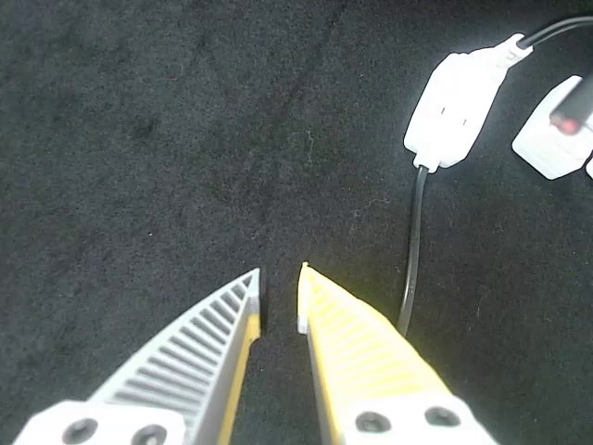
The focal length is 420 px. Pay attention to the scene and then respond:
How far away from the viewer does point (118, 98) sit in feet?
0.629

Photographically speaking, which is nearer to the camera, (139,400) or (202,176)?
(139,400)

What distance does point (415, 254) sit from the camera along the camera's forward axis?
198 mm

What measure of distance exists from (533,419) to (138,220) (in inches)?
7.83

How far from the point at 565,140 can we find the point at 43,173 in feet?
0.776

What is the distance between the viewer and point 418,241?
20.0 cm

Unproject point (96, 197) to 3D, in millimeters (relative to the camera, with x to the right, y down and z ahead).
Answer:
(-81, -8, 181)

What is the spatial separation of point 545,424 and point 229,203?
177mm

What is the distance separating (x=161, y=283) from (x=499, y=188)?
0.170 metres

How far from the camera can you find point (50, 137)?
0.600ft

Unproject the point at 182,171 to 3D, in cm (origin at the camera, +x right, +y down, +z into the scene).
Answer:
(-4.6, -2.0, 18.9)

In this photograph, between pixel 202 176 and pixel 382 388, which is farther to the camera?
pixel 202 176

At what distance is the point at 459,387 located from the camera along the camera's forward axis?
18.9 cm

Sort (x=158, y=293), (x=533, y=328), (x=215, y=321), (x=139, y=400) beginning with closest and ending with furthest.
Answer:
1. (x=139, y=400)
2. (x=215, y=321)
3. (x=158, y=293)
4. (x=533, y=328)

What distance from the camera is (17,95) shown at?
0.184 m

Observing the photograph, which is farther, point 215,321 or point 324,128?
point 324,128

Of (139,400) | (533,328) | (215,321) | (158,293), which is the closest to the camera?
(139,400)

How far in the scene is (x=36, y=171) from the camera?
0.179 meters

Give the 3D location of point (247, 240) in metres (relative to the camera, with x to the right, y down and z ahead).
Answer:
(-0.017, 0.011, 0.187)

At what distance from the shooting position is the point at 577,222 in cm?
21.7

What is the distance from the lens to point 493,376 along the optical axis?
0.634 feet

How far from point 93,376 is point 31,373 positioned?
2.3 cm

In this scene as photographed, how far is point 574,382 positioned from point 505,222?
0.082 meters
